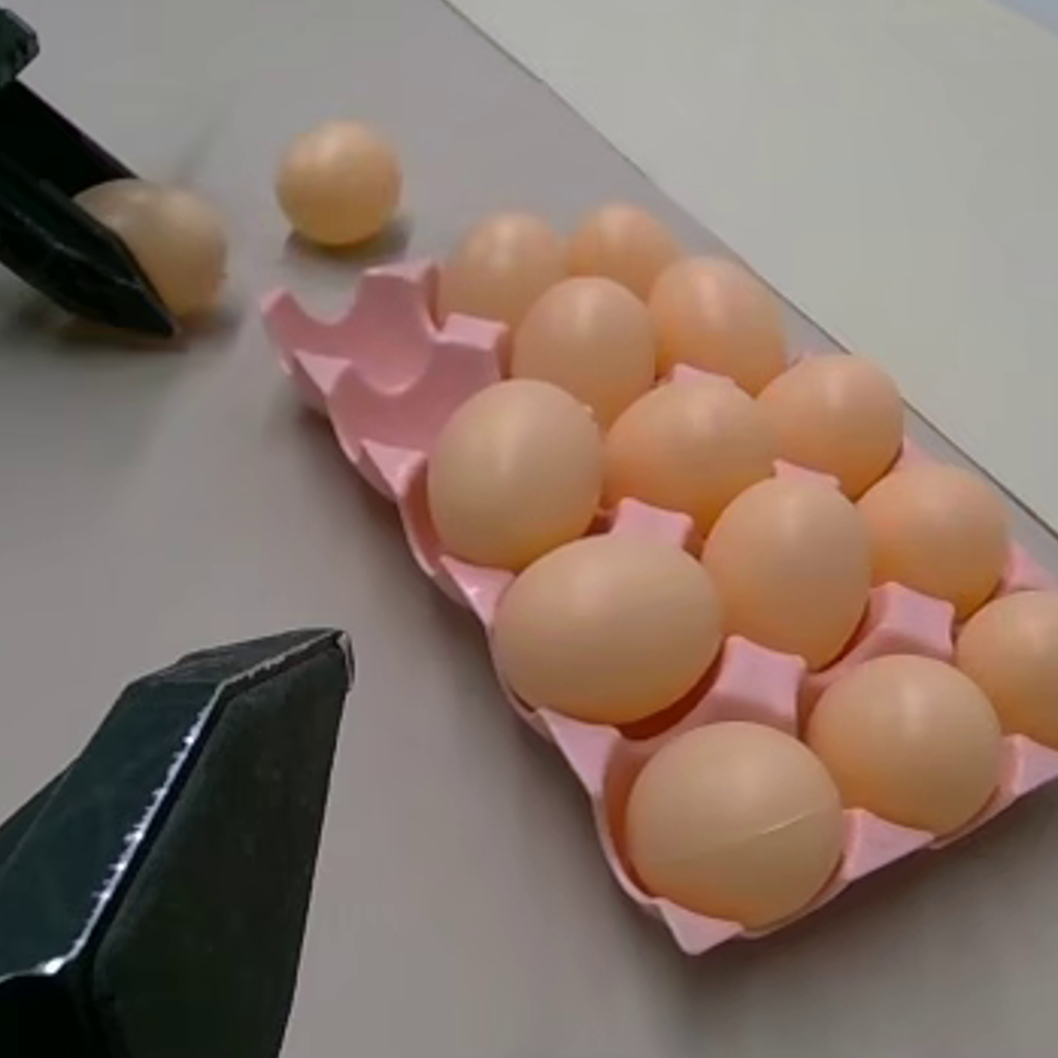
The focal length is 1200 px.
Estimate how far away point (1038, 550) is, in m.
0.354
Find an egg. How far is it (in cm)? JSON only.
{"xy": [732, 816], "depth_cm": 21.4}
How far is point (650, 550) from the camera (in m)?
0.251
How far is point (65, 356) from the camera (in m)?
0.344
